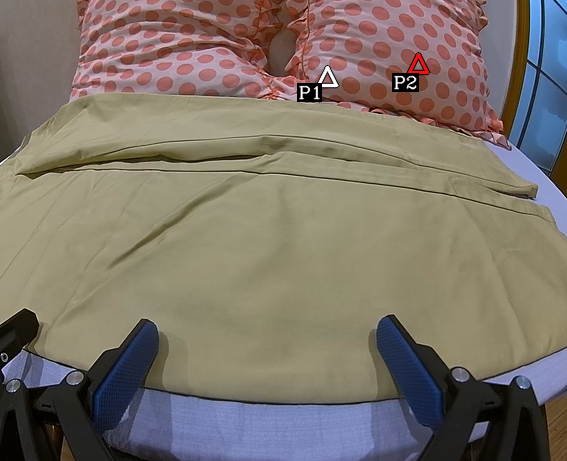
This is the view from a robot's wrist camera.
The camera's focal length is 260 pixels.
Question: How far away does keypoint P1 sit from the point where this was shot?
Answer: 34.9 centimetres, roughly.

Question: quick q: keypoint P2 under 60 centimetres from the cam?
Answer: yes

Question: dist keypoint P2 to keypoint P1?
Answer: Around 14.9 centimetres.

